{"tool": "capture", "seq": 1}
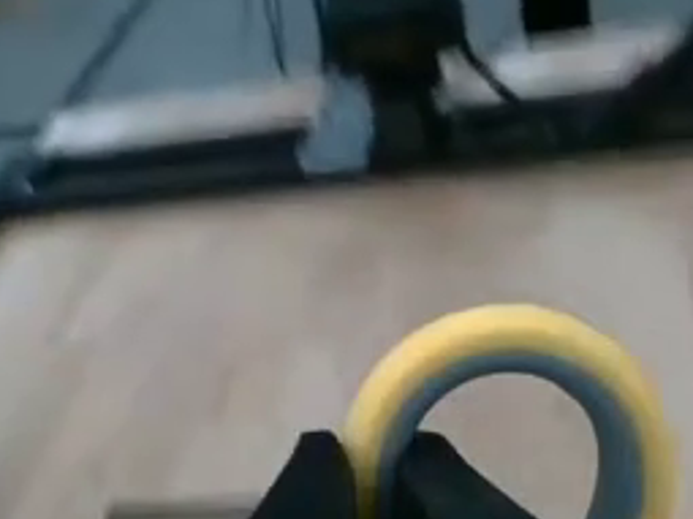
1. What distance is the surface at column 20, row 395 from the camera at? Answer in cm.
56.7 centimeters
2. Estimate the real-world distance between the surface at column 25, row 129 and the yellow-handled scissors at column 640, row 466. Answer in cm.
311.7 centimeters
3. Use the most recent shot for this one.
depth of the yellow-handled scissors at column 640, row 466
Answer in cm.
10.1 centimeters
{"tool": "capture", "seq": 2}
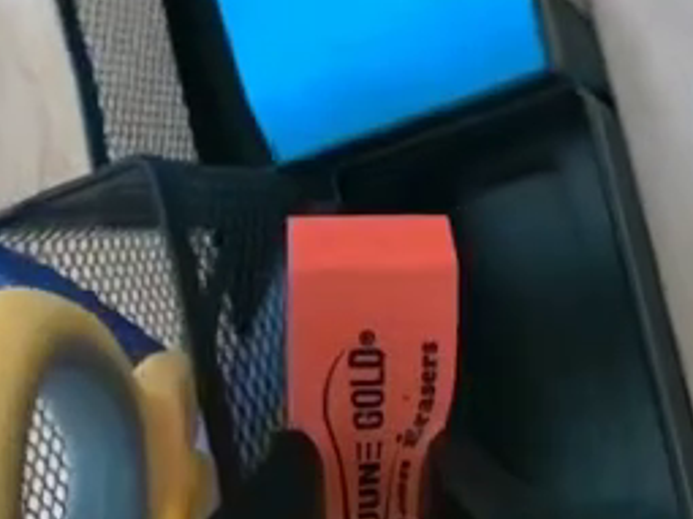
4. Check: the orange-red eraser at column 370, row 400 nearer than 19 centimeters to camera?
Yes
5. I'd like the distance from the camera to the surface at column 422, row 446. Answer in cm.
10.3 centimeters
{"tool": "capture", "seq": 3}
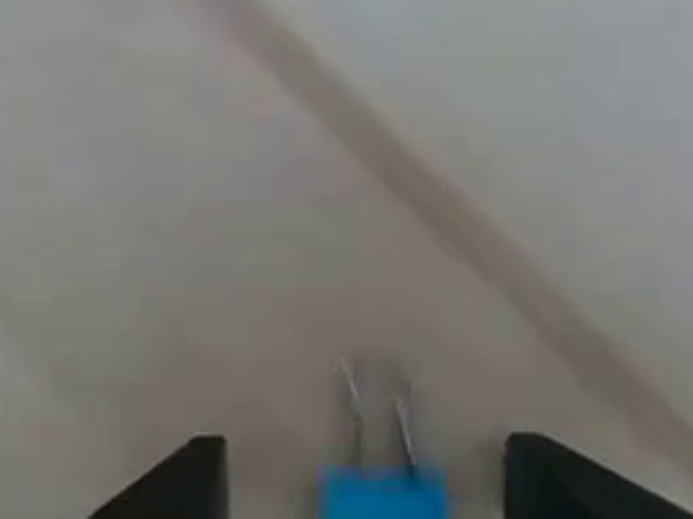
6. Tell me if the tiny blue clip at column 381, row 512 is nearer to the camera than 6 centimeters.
No
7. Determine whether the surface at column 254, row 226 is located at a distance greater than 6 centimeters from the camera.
Yes
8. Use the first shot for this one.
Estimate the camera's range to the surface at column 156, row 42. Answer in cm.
324.5 centimeters
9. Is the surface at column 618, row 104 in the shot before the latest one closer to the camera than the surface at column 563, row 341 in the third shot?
No
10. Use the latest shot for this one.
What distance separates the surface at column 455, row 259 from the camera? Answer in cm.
11.3 centimeters
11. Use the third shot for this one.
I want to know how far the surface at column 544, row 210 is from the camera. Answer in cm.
11.3 centimeters
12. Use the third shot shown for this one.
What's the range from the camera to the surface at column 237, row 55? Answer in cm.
11.3 centimeters
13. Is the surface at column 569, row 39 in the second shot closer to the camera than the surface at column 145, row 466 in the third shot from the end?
Yes
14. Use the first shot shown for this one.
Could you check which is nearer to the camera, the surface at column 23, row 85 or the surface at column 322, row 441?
The surface at column 322, row 441
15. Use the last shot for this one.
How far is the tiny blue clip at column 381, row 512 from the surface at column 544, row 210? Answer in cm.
4.3 centimeters
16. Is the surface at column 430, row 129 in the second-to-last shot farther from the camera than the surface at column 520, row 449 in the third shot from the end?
No
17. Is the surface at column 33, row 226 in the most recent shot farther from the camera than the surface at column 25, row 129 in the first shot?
No
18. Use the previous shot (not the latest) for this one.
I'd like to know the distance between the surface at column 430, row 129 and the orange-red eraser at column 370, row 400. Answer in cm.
10.6 centimeters
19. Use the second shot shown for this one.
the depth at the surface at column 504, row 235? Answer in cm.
20.8 centimeters
